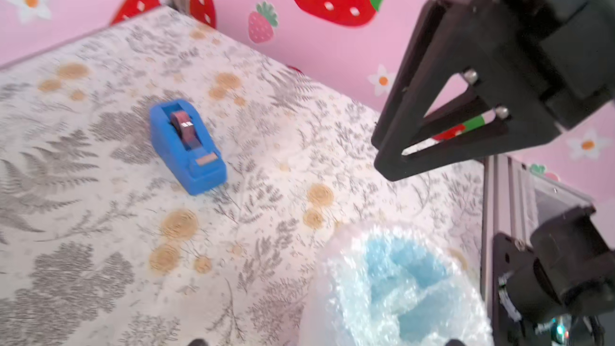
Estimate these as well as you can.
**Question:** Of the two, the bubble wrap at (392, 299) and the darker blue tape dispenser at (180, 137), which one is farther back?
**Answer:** the darker blue tape dispenser

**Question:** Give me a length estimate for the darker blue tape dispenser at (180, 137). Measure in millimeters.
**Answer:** 114 mm

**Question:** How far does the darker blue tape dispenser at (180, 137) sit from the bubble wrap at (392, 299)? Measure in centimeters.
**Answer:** 30.2 cm

